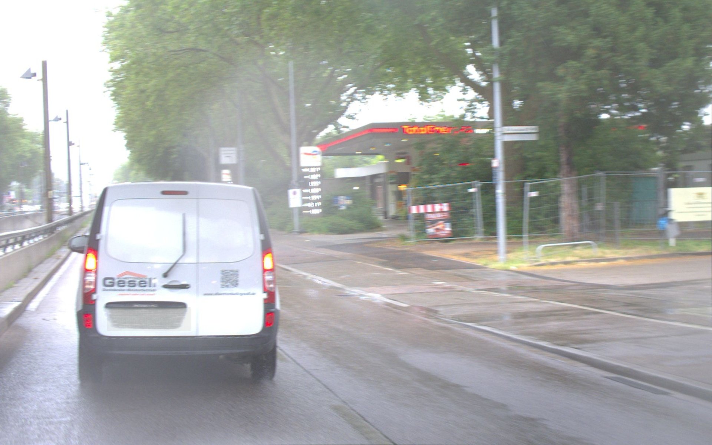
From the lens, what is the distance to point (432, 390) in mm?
10995

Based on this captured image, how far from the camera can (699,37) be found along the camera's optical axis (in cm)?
2979

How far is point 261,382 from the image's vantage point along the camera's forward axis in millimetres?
11228

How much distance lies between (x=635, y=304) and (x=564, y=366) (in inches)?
258

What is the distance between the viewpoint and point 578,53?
32.9 meters

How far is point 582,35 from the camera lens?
95.9ft

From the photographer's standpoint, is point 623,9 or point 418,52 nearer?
point 623,9

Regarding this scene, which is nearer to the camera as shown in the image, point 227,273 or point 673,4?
point 227,273

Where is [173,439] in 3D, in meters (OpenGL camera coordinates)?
(-1.21, -1.49, -8.56)

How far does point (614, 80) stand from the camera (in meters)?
29.2

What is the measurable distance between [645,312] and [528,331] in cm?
251

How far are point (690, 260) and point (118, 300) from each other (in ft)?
74.4

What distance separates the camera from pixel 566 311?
18796mm

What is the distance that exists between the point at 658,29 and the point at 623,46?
1014mm

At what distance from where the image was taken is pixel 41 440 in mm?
8594

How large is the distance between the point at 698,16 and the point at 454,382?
21.7 metres

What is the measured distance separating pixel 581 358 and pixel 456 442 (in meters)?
4.99

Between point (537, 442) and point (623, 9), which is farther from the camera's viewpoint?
point (623, 9)

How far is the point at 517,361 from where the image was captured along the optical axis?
1343 centimetres

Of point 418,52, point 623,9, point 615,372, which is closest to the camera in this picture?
point 615,372

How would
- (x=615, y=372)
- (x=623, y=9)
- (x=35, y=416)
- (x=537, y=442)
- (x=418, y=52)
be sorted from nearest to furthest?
(x=537, y=442) → (x=35, y=416) → (x=615, y=372) → (x=623, y=9) → (x=418, y=52)

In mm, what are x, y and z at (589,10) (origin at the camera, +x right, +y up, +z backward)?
(5501, 4794, -29587)

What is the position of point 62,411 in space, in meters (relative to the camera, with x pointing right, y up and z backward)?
(-2.30, -1.52, -10.05)
